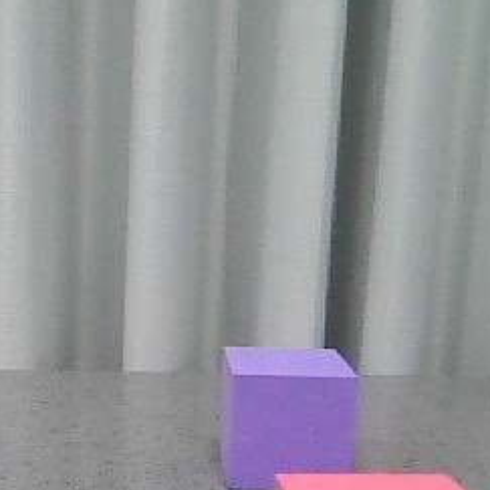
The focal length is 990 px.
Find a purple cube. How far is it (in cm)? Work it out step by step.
Pixel: (289, 416)
Edges: (222, 418), (355, 418)
Apparent span = 355 - 222 = 133 px
Real span ≈ 6.5 cm
Distance from the camera = focal length * real span / apparent span = 990 * 6.5 / 133 = 48.4 cm
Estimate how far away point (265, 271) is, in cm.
72.8
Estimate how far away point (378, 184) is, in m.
0.714
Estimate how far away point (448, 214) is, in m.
0.730
